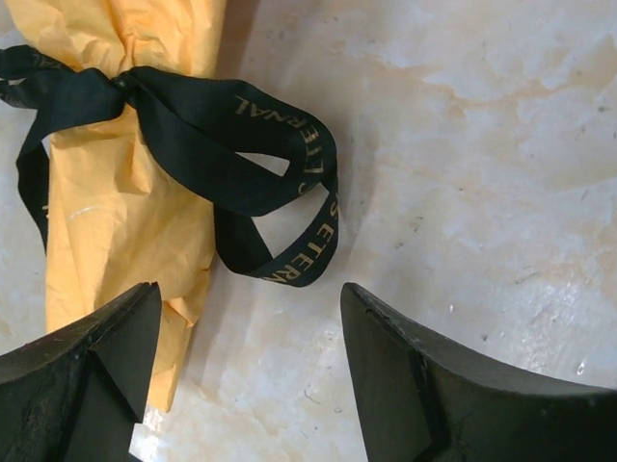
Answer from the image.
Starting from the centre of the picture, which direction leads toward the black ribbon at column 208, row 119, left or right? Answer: left
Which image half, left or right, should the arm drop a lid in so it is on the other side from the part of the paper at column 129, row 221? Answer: right
